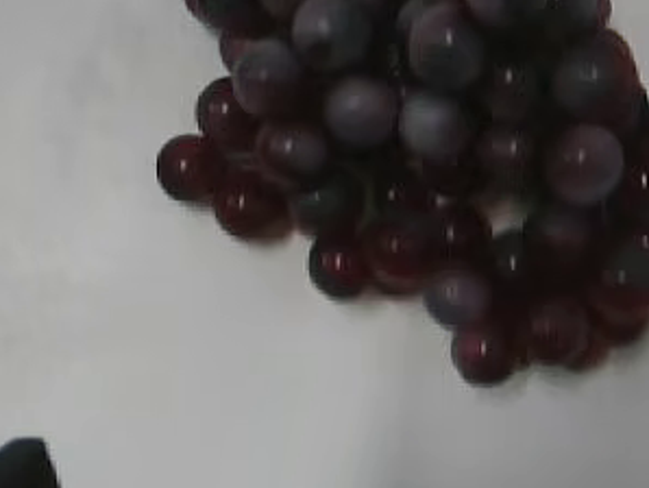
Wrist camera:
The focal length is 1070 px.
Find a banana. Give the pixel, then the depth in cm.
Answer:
banana not found
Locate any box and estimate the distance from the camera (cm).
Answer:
not in this picture
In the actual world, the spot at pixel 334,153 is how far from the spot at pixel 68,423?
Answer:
9.5cm
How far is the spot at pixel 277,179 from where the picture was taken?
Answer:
26.1cm
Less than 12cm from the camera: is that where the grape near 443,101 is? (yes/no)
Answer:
no
